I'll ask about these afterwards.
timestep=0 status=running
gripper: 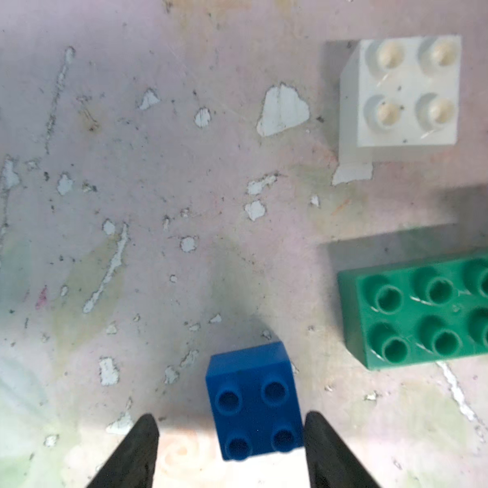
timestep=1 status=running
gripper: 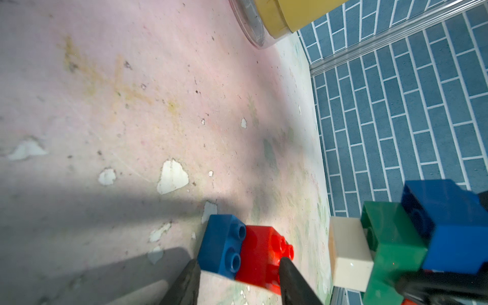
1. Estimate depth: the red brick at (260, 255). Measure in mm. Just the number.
97
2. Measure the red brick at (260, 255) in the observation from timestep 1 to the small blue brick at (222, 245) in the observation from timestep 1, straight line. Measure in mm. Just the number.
23
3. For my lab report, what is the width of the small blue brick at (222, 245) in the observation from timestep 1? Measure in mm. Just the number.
24
